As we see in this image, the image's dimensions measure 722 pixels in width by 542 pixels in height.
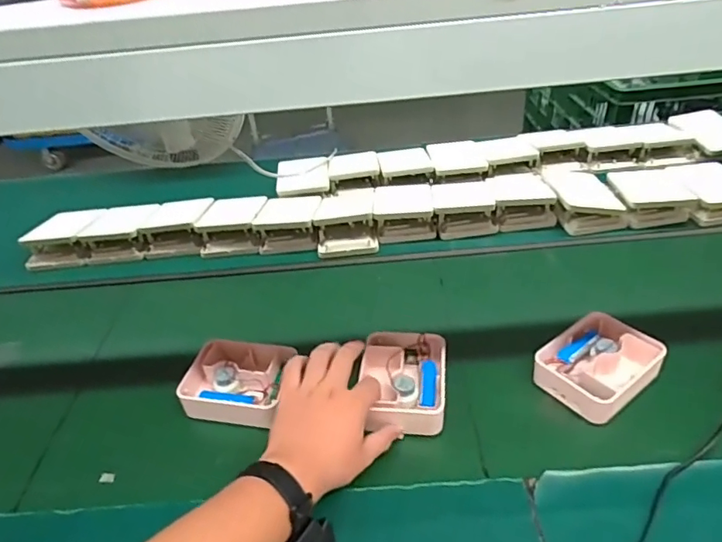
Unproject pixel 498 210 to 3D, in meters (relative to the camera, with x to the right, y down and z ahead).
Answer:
(0.233, -0.103, 0.902)

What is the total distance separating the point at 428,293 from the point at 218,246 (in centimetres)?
36.9

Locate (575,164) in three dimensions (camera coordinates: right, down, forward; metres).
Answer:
(0.423, -0.210, 1.045)

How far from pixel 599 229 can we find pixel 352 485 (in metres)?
0.59

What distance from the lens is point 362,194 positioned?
987 mm

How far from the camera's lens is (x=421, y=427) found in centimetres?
59.7

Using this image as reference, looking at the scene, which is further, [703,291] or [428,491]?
[703,291]

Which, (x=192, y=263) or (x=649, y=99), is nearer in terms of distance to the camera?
(x=192, y=263)

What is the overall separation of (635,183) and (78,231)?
966mm

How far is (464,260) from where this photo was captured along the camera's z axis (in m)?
0.83

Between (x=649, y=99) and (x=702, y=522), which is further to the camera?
(x=649, y=99)

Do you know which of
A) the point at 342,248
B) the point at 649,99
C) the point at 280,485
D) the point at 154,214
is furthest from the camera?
the point at 649,99

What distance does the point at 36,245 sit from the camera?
91.3 cm

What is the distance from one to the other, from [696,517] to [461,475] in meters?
0.21

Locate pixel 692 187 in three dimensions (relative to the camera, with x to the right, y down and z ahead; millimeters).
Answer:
(543, -136, 869)

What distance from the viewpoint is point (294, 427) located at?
0.51 meters

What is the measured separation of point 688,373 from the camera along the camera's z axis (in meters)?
0.63

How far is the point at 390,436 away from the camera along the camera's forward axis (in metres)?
0.57

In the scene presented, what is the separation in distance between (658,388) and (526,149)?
0.57m

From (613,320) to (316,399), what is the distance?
1.265 feet

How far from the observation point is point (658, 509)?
19.28 inches

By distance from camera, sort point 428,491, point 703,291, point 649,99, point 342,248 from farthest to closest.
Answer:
point 649,99 > point 342,248 > point 703,291 > point 428,491

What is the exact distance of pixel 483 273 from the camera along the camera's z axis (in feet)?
2.71
